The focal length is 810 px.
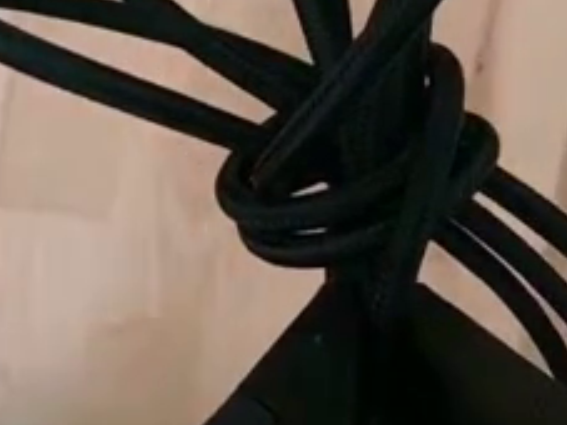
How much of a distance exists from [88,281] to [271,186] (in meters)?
0.254

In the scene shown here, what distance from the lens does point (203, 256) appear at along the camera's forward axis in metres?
0.349

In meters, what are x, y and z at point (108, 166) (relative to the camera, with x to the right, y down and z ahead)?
(-0.073, -0.020, 0.340)

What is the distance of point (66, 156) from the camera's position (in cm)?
33.8

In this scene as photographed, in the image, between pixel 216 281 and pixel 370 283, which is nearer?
pixel 370 283

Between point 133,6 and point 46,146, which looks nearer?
point 133,6

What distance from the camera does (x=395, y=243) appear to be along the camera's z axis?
0.101 meters

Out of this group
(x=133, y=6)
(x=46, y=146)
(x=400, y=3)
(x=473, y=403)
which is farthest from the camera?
(x=46, y=146)

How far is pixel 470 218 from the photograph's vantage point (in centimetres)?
12.6

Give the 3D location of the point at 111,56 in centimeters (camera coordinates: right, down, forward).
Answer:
(-7.0, -6.4, 33.1)

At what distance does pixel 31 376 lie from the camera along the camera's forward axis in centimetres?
35.5

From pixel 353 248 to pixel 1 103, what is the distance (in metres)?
0.263

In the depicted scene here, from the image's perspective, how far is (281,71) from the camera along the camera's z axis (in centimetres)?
11.7

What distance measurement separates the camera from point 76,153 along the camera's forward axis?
338 mm

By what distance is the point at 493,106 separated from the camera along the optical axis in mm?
343

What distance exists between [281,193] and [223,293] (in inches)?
9.70

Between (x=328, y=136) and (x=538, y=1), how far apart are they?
263 mm

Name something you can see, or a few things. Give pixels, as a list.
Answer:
- black USB-C cable (358, 146)
